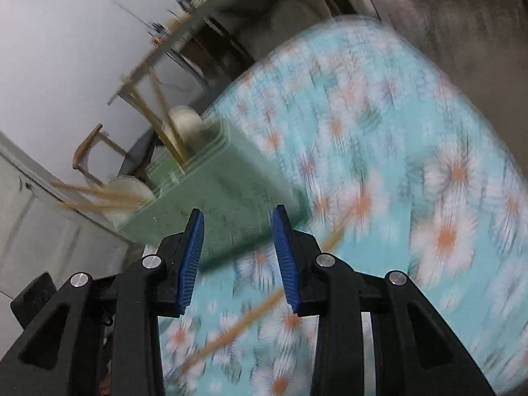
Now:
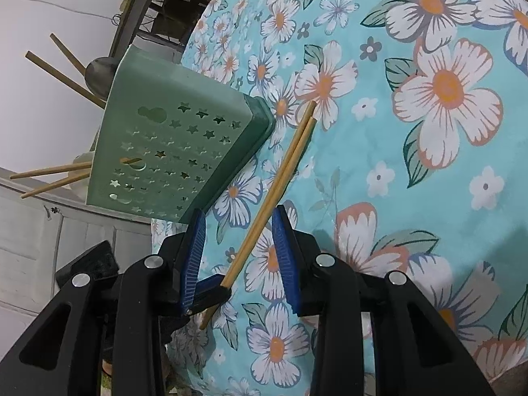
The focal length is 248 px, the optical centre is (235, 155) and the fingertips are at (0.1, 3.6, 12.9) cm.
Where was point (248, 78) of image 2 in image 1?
[293, 164]
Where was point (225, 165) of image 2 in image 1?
[257, 233]
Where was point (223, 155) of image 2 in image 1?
[260, 227]
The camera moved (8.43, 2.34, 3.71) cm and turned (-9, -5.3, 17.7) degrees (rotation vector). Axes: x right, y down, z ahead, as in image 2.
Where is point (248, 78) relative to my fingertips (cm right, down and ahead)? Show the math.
Same point in image 1: (293, 164)
Lens distortion: small
Corrected for the turn = (293, 164) rotated by (9, 5.3, -17.7) degrees = (312, 103)
Parallax in x = 312 - 248 = 64 px
Pixels from centre = 312 - 235 = 77 px
Depth = (focal length * move right - pixels from centre * move ahead) / parallax = (248 * 8.43 - 77 * 3.71) / 64 = (2090.64 - 285.67) / 64 = 1804.97 / 64 = 28.2 cm
Right of the camera ≈ 1.5 cm
Down from the camera ≈ -8.9 cm
From the fingertips = (right, down, depth) - fingertips = (1.5, -8.9, 28.2) - (0.1, 3.6, 12.9) = (1.4, -12.5, 15.3) cm
Between the fingers? no
